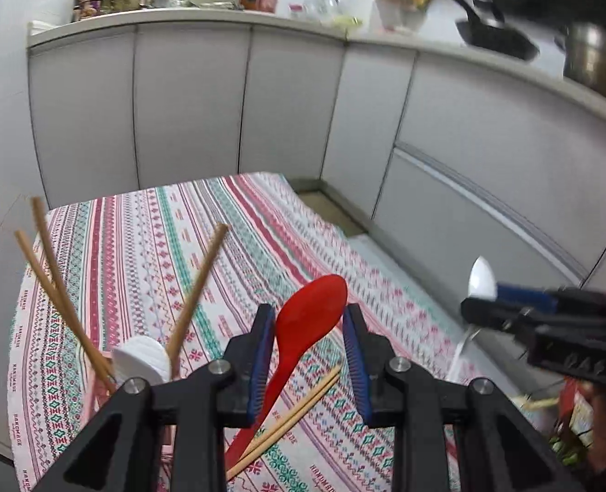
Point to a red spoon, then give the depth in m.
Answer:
(309, 320), 0.116 m

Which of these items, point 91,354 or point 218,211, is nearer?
point 91,354

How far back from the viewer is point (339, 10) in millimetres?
1039

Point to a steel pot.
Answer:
(597, 62)

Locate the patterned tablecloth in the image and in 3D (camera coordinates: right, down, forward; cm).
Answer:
(145, 246), at (-24.5, 0.1, 39.6)

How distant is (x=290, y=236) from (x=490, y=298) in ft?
1.178

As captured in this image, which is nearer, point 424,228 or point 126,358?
point 126,358

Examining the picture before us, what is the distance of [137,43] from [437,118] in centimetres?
89.9

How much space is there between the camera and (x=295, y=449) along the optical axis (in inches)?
8.31

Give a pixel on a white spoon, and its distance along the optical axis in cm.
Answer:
(143,361), 14.0 cm

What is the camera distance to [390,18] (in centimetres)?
101.3

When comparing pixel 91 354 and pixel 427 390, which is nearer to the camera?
pixel 427 390

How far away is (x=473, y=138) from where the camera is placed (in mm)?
595

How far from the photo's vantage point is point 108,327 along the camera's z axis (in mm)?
270

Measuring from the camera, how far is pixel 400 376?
7.1cm

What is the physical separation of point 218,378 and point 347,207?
3.527 ft

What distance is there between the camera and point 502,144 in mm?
529

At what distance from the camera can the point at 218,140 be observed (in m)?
0.904

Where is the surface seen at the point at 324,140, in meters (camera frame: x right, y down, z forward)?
(0.088, -0.436, 1.116)

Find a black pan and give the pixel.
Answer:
(496, 34)

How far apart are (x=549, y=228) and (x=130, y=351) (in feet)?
2.453

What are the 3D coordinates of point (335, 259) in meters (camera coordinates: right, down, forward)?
(0.052, 0.021, 0.451)
